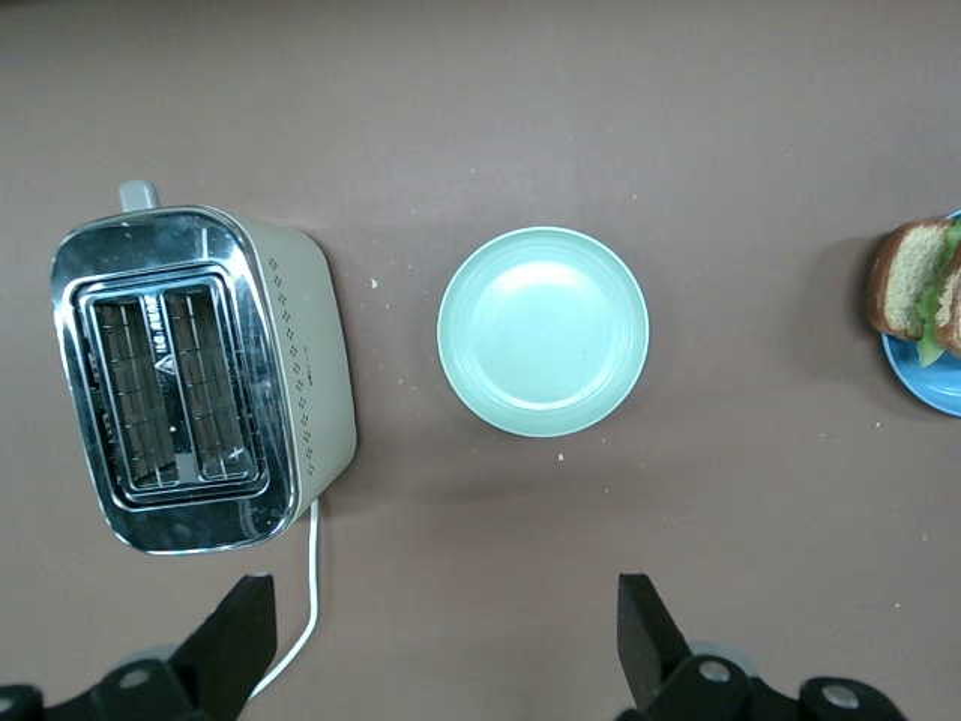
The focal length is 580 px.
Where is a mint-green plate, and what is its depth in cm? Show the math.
Location: (542, 323)
Opposite edges: (437, 331), (647, 331)
Span in the image = 647 − 437 = 210 px
Physical span ≈ 19.9 cm
Depth = focal length × physical span / span in the image = 580 × 19.9 / 210 = 55.0 cm
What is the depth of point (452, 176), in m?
0.56
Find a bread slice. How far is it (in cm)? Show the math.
Location: (909, 262)
Opposite edges: (886, 332), (923, 221)
Span in the image = √((923 − 886)² + (332 − 221)²) = 117 px
Physical span ≈ 9.9 cm
Depth = focal length × physical span / span in the image = 580 × 9.9 / 117 = 49.1 cm
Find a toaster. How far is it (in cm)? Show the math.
Location: (198, 322)
Opposite edges: (175, 207), (241, 548)
Span in the image = √((241 − 175)² + (548 − 207)²) = 347 px
Physical span ≈ 24.4 cm
Depth = focal length × physical span / span in the image = 580 × 24.4 / 347 = 40.8 cm
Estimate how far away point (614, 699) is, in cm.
62.2
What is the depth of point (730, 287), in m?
0.56
